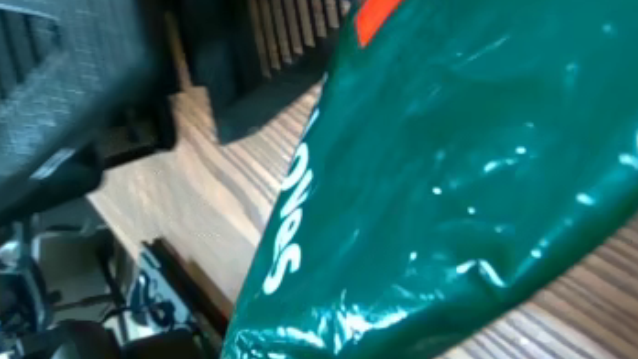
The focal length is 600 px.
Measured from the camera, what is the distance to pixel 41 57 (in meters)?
0.086

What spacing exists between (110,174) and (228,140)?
0.508m

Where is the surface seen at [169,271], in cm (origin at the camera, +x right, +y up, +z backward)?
(-14.1, -8.7, -54.4)

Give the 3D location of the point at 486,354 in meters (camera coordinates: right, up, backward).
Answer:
(0.081, -0.086, -0.303)

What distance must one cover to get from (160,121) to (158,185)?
1.243 feet

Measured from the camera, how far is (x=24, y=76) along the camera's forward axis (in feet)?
0.290

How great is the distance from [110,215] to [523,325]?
0.522 metres

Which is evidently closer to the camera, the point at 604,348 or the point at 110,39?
the point at 110,39

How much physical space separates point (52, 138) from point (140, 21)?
0.024 m

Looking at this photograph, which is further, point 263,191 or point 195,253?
point 195,253

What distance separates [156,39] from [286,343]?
4.6 centimetres

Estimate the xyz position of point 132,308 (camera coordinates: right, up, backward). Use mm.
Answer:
(-193, -134, -590)

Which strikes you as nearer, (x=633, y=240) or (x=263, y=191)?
(x=633, y=240)

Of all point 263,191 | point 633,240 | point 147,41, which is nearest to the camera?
point 147,41

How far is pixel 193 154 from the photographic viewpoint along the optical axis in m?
0.510

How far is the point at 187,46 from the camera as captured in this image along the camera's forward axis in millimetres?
198

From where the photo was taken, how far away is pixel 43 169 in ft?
0.304

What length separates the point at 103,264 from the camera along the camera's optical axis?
2928 mm

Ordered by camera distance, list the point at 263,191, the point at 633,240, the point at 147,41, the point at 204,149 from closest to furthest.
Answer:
the point at 147,41
the point at 633,240
the point at 263,191
the point at 204,149

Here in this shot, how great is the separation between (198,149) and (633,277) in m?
0.340

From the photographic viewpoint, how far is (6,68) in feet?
0.291

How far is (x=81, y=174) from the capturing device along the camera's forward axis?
0.160m

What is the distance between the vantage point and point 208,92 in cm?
20.0
